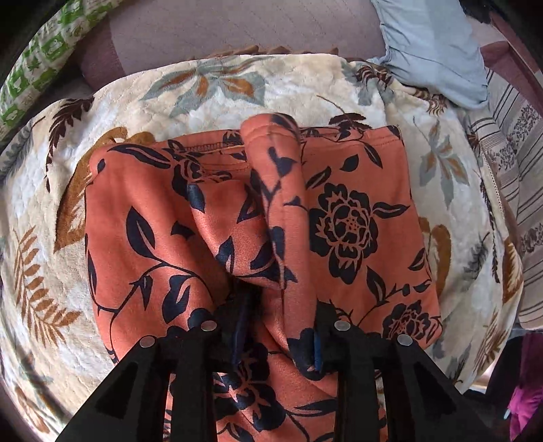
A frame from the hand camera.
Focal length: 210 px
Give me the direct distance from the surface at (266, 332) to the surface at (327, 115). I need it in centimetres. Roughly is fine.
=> Approximately 24 cm.
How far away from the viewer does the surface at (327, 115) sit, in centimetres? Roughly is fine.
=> Looks like 23 cm.
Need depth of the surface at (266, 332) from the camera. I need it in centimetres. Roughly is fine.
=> Maybe 11 cm.
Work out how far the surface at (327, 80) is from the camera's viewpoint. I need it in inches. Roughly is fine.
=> It's 9 in away.
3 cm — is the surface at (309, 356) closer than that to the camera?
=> No.
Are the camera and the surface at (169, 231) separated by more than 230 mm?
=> No.
